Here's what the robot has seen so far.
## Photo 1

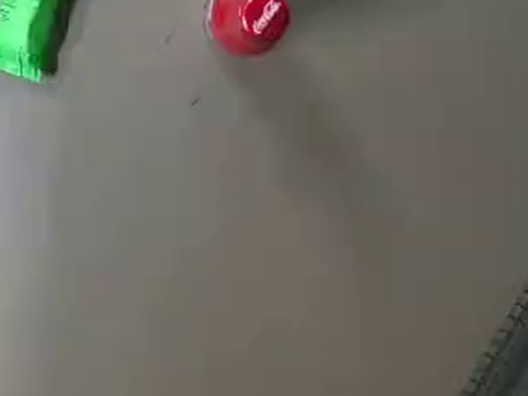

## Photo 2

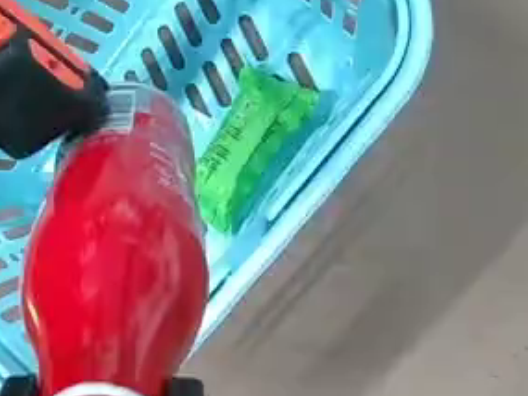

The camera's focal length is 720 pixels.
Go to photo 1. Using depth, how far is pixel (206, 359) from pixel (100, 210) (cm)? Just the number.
16.1

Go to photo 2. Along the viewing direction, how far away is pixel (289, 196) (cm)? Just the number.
37.1

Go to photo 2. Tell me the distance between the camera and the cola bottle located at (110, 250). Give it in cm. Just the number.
16.0

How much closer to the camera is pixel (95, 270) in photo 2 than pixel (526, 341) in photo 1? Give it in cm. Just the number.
50.9

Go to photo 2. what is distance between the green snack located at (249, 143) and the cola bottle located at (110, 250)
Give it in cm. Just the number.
35.3

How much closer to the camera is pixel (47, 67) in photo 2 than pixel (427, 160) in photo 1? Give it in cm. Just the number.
42.0

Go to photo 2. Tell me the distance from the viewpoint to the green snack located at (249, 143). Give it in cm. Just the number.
50.8

